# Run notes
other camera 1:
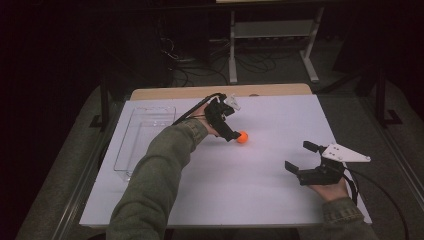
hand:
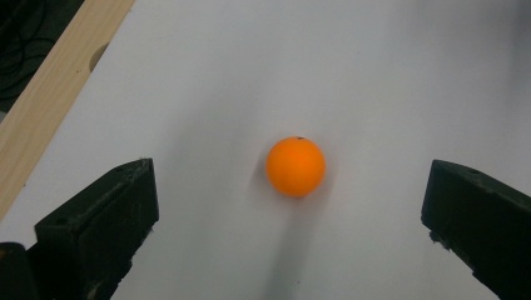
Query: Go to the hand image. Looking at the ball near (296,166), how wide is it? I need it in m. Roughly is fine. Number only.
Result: 0.04
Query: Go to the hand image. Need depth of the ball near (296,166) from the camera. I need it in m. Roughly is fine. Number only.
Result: 0.17
